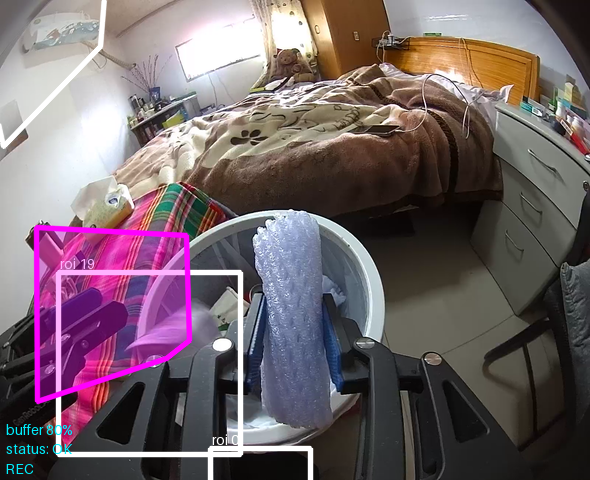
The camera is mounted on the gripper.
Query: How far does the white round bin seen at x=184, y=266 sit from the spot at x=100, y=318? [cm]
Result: 16.6
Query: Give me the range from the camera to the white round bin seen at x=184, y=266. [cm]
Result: 25.9
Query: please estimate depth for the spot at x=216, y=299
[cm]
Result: 29.6
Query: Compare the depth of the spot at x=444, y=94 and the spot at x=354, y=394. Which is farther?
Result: spot at x=444, y=94
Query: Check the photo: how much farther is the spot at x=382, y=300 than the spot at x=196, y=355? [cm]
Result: 8.8
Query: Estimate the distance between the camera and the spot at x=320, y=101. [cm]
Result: 80.8
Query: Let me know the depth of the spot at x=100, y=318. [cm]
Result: 9.5
